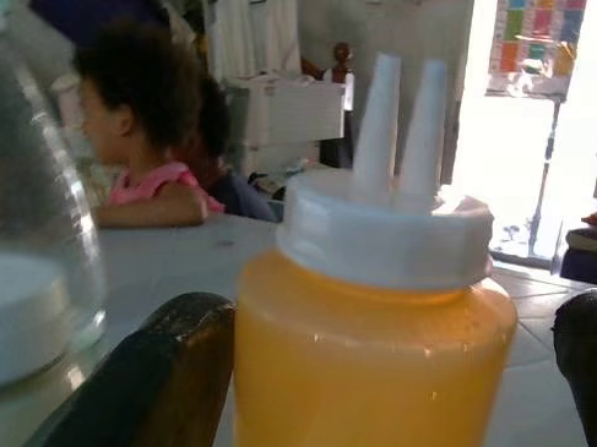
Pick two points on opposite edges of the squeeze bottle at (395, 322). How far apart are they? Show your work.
True size ≈ 4.4 cm
Edges: (238, 320), (516, 325)
Apparent size = √((516 − 238)² + (325 − 320)²) = 278 px
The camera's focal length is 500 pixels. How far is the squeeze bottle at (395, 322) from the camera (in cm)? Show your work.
Distance = focal length × true size ÷ apparent size = 500 × 4.4 ÷ 278 = 7.9 cm
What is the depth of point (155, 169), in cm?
86.9
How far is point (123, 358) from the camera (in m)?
0.068
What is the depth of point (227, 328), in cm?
8.7
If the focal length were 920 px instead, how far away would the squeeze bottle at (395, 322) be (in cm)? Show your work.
Distance = focal length × true size ÷ apparent size = 920 × 4.4 ÷ 278 = 14.6 cm
